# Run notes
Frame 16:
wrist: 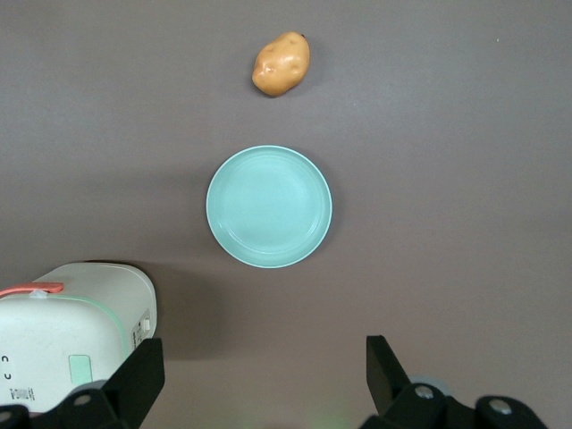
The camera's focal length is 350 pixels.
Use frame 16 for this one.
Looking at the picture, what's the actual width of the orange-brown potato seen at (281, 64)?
Around 94 mm, I'd say.
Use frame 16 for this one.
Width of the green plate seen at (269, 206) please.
Close to 203 mm.
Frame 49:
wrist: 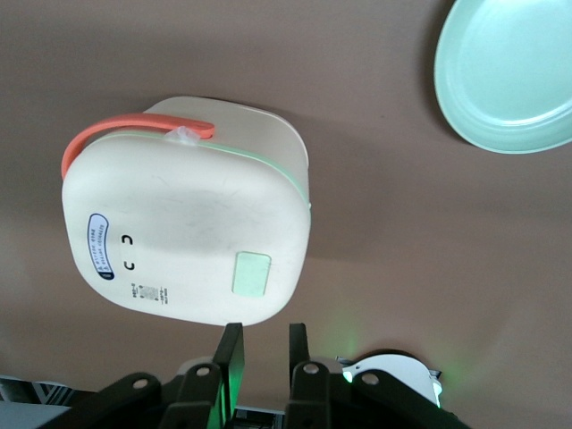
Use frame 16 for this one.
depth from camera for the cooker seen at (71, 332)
The camera is 427 mm from the cooker seen at (71, 332).
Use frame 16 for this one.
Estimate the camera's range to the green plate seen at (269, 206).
The camera is 564 mm from the green plate seen at (269, 206).
